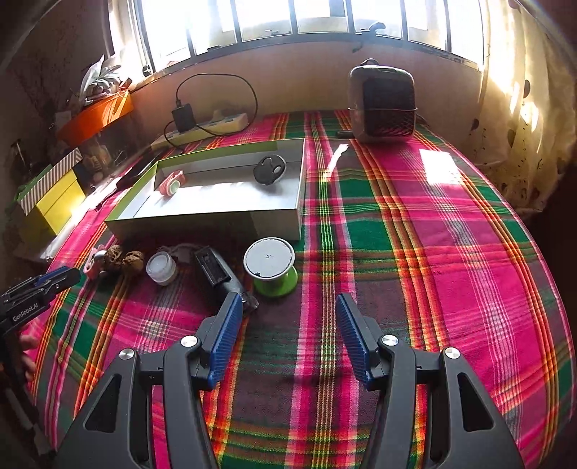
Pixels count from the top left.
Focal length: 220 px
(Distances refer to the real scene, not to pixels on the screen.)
### Work out how far the spot at pixel (334, 187) is from the spot at pixel (223, 154). No need to be exact.
approx. 162 millimeters

### Estimate the camera's range to the spot at pixel (334, 187). No need to be exact.
approx. 245 millimeters

### Can you see whether the spot at pixel (338, 359) or the spot at pixel (223, 154) is farther from the camera?
the spot at pixel (223, 154)

